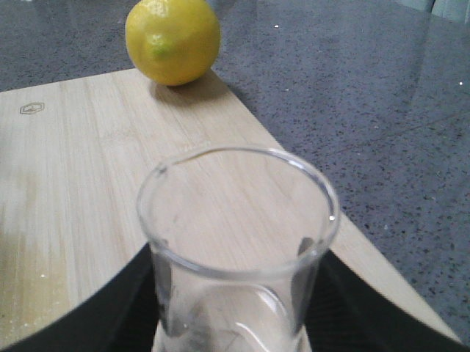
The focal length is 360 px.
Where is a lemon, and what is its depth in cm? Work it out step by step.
Pixel: (172, 34)
Edge pixels: (125, 42), (219, 42)
Span in the image = 219 - 125 = 94 px
Real span ≈ 6.2 cm
Distance = focal length * real span / span in the image = 360 * 6.2 / 94 = 23.7 cm
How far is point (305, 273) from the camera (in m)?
0.100
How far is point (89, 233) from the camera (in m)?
0.162
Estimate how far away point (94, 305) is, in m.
0.077
